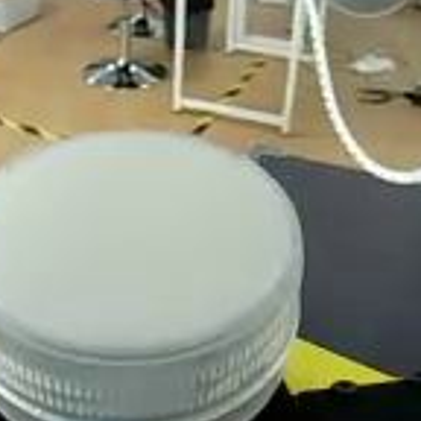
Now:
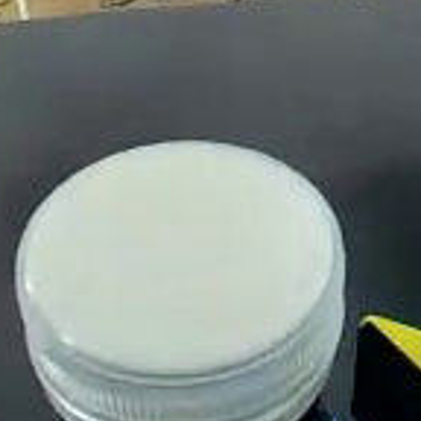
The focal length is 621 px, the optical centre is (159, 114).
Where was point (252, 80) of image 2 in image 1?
out of view
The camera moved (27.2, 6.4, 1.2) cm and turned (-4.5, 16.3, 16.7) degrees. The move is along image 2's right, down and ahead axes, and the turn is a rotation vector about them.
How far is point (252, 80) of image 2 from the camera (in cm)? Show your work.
In image 1: out of view, so can't triangulate
Estimated depth ≈ 49.0 cm
